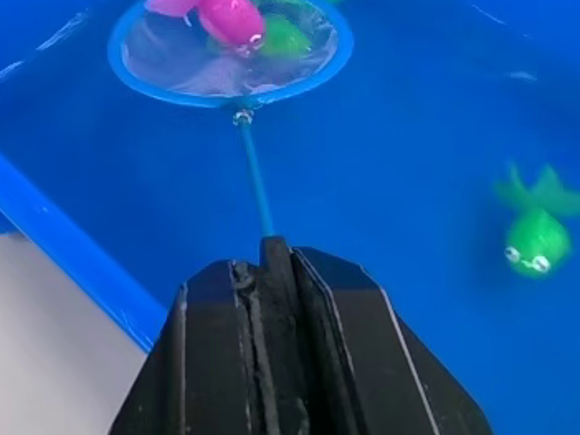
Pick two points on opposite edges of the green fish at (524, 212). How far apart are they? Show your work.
Actual span ≈ 2.5 cm
Edges: (499, 196), (570, 241)
Apparent span = sqrt((570 - 499)^2 + (241 - 196)^2) = 84 px
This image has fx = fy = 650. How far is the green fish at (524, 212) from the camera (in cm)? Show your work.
Distance = focal length * actual span / apparent span = 650 * 2.5 / 84 = 19.3 cm
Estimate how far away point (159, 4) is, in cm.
20.2
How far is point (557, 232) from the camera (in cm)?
19.0
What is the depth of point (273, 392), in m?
0.065
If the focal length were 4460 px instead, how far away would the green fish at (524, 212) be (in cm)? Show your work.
Distance = focal length * actual span / apparent span = 4460 * 2.5 / 84 = 132.7 cm
